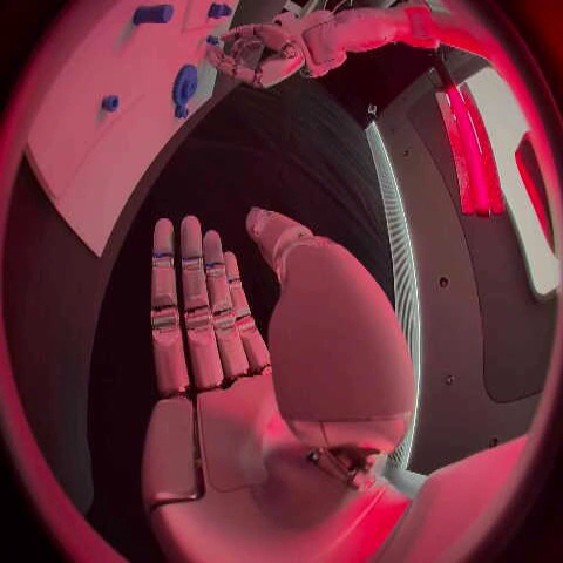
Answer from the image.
What's the camera depth reading for the surface at x=169, y=128?

Close to 0.191m.

Let me know the depth of the surface at x=164, y=141.

It's about 0.198m away.

i need the depth for the surface at x=149, y=163

0.185m from the camera.

If you stretched a string from the surface at x=149, y=163 straight to the surface at x=164, y=141, how long would it be?

Around 0.047m, point to point.

